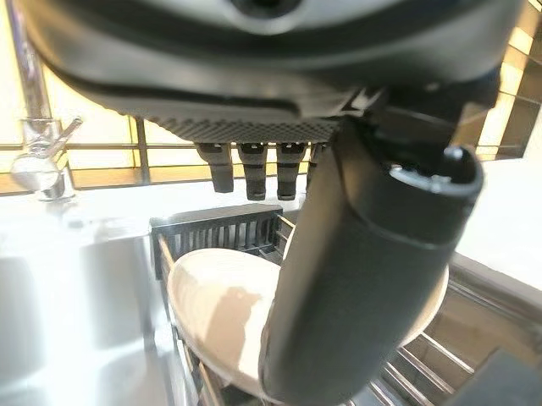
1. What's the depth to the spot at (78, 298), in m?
0.365m
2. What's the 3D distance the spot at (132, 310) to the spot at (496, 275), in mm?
483mm
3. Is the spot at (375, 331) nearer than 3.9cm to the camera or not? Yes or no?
No
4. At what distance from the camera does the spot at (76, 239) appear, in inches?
13.3in
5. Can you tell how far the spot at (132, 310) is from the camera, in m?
0.402m
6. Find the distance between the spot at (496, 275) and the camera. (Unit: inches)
10.7in
